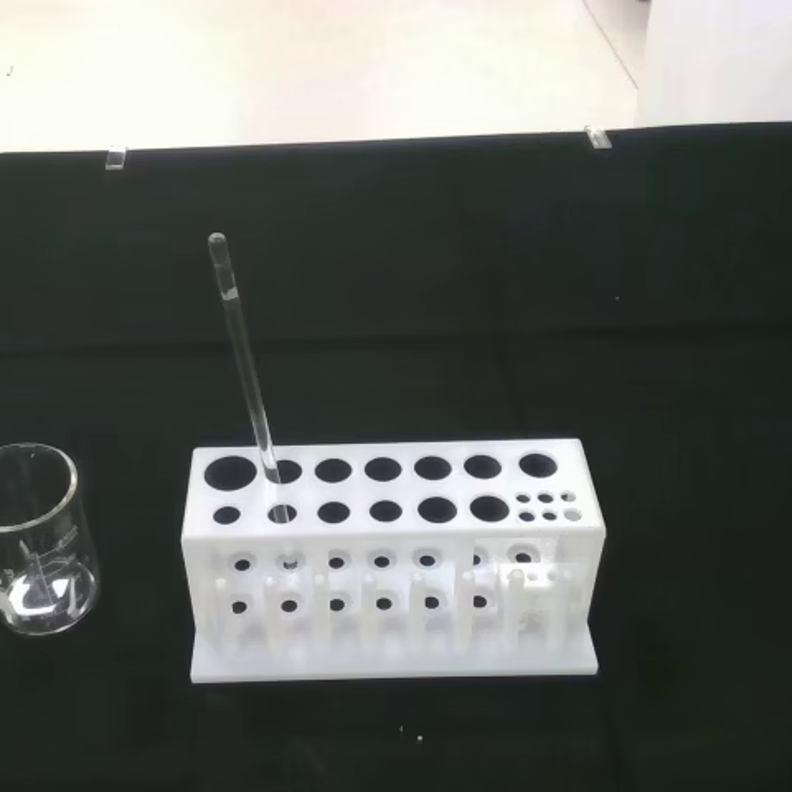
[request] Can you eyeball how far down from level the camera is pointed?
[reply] ~41 deg
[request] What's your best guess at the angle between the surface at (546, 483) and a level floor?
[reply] ~5 deg
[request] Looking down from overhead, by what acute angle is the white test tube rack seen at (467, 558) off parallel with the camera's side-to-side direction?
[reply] ~3 deg
